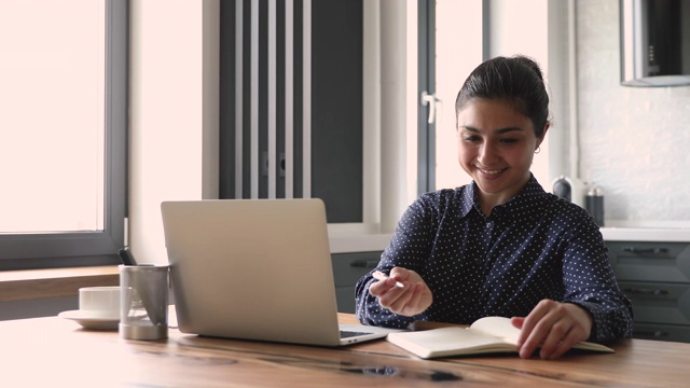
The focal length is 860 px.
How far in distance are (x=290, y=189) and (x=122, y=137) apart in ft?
2.18

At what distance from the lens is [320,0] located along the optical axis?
11.6 feet

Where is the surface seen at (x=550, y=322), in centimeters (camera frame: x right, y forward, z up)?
(31, 131, -20)

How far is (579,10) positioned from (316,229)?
11.8 ft

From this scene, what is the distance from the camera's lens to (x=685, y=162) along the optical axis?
4211 mm

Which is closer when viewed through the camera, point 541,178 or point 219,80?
point 219,80

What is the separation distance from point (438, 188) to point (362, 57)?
2.94ft

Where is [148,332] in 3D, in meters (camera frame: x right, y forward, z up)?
(-0.35, 1.53, -0.25)

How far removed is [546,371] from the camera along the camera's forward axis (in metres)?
1.20

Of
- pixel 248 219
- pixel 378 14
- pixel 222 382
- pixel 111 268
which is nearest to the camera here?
pixel 222 382

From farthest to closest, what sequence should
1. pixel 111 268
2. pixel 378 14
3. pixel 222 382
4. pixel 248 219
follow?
pixel 378 14
pixel 111 268
pixel 248 219
pixel 222 382

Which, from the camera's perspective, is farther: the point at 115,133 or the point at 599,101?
the point at 599,101

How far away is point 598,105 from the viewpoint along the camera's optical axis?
448cm

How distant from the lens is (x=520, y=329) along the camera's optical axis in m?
1.37

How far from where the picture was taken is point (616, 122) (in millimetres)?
4410

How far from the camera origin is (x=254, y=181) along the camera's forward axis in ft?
10.3

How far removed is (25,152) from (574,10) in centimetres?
295

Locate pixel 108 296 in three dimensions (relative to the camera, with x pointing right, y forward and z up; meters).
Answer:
(-0.46, 1.67, -0.20)

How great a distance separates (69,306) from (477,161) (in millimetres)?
1483

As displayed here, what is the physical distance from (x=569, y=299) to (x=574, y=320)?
343mm

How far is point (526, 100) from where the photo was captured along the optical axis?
1846mm

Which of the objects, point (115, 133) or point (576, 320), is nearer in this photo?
point (576, 320)

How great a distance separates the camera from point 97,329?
1656mm
